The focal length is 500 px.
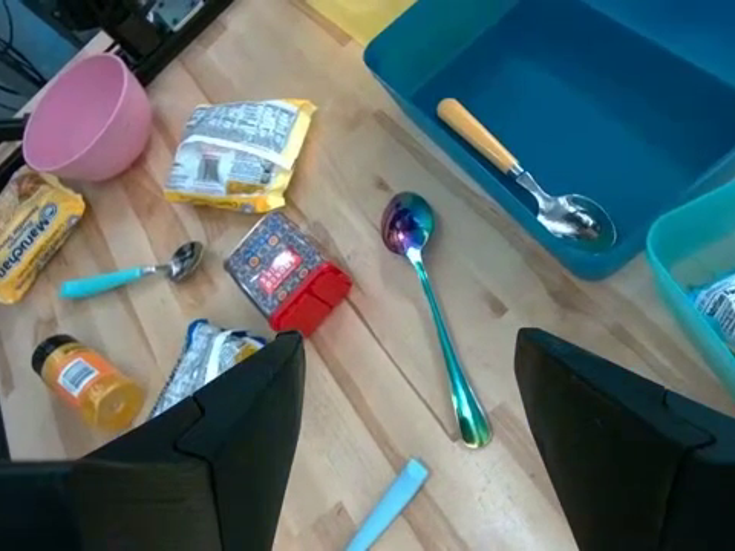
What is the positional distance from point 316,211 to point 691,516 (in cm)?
40.1

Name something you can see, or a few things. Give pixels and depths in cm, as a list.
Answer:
- wooden-handled spoon (512, 164): 36.9 cm

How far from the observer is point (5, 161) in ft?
2.184

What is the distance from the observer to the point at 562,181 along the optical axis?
361 millimetres

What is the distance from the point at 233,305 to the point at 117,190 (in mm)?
243

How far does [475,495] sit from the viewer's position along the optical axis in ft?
1.025

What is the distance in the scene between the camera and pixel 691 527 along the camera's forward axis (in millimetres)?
62

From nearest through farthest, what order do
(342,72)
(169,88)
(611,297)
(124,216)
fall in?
(611,297)
(342,72)
(124,216)
(169,88)

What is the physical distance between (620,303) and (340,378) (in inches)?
7.91

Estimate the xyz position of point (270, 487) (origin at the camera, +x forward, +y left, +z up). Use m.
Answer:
(0.084, 0.016, -0.036)

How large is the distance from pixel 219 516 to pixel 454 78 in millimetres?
431

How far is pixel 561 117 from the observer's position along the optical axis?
0.380m

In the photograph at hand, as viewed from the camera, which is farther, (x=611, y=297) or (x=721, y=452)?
(x=611, y=297)

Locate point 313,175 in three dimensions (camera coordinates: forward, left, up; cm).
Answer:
(46.0, 5.0, 9.2)

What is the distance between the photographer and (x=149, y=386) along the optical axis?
0.451 metres

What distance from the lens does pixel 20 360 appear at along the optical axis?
1.754 feet

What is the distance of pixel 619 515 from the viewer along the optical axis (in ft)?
0.251

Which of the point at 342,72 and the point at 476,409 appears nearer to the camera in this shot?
the point at 476,409
